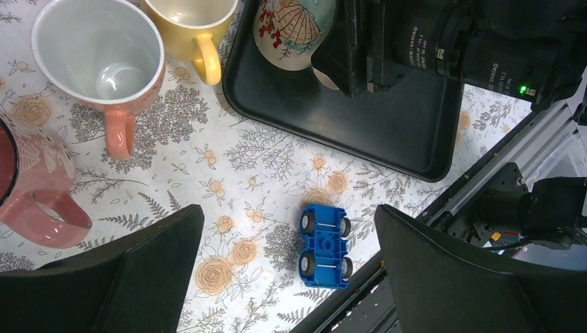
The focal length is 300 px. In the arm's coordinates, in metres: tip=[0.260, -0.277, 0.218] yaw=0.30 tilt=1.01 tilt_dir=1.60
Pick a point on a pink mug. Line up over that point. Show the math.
Pink mug: pixel (37, 166)
Where the gripper would land: (224, 200)
Error right in the image ≈ -0.142 m
Error up in the image ≈ 0.026 m
Image right, in the arm's axes = (cos(yaw), sin(yaw)) = (cos(0.30), sin(0.30)) = (0.955, 0.296)
Image up, in the arm's axes = (-sin(yaw), cos(yaw)) = (-0.296, 0.955)
Move = error right × image right + error up × image up = -0.142 × (0.955, 0.296) + 0.026 × (-0.296, 0.955) = (-0.143, -0.017) m
Goal = tip + move = (0.260, -0.277) + (-0.143, -0.017) = (0.117, -0.294) m
Distance to move = √((-0.143)² + (-0.017)²) = 0.144 m
Lined up before moving (within 0.02 m)? 0.144 ≥ 0.02, so no
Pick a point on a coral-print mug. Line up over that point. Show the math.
Coral-print mug: pixel (294, 22)
Where the gripper would land: (224, 200)
Error right in the image ≈ 0.052 m
Error up in the image ≈ 0.175 m
Image right, in the arm's axes = (cos(yaw), sin(yaw)) = (cos(0.30), sin(0.30)) = (0.955, 0.296)
Image up, in the arm's axes = (-sin(yaw), cos(yaw)) = (-0.296, 0.955)
Move = error right × image right + error up × image up = 0.052 × (0.955, 0.296) + 0.175 × (-0.296, 0.955) = (-0.002, 0.183) m
Goal = tip + move = (0.260, -0.277) + (-0.002, 0.183) = (0.258, -0.094) m
Distance to move = √((-0.002)² + 0.183²) = 0.183 m
Lined up before moving (within 0.02 m)? 0.183 ≥ 0.02, so no
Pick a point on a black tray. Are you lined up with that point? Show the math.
Black tray: pixel (392, 127)
Where the gripper would land: (224, 200)
Error right in the image ≈ 0.238 m
Error up in the image ≈ 0.101 m
Image right, in the arm's axes = (cos(yaw), sin(yaw)) = (cos(0.30), sin(0.30)) = (0.955, 0.296)
Image up, in the arm's axes = (-sin(yaw), cos(yaw)) = (-0.296, 0.955)
Move = error right × image right + error up × image up = 0.238 × (0.955, 0.296) + 0.101 × (-0.296, 0.955) = (0.197, 0.167) m
Goal = tip + move = (0.260, -0.277) + (0.197, 0.167) = (0.457, -0.110) m
Distance to move = √(0.197² + 0.167²) = 0.258 m
Lined up (within 0.02 m)? 0.258 ≥ 0.02, so no
